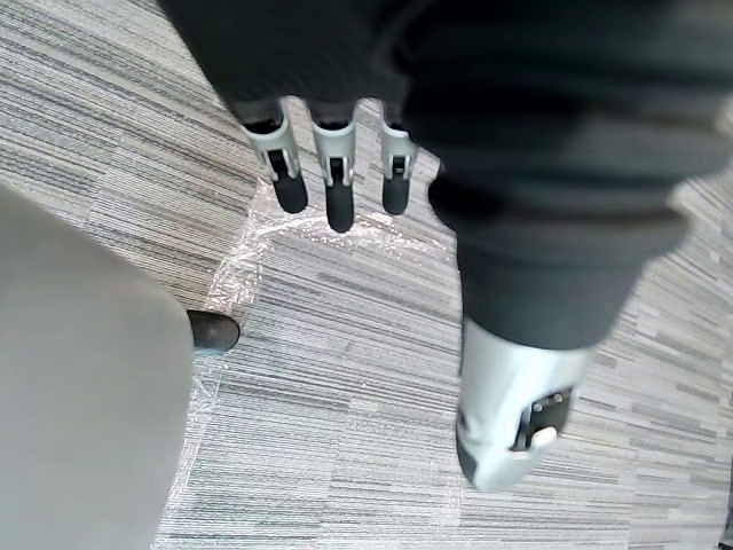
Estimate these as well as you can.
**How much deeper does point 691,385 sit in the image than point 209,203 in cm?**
59.9 centimetres

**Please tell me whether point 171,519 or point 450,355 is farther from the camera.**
Point 450,355

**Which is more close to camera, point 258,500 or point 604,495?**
Point 258,500

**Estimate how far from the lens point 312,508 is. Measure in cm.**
58.3 centimetres

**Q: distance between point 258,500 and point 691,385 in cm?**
137.2 centimetres

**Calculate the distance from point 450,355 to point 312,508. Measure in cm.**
37.9 centimetres

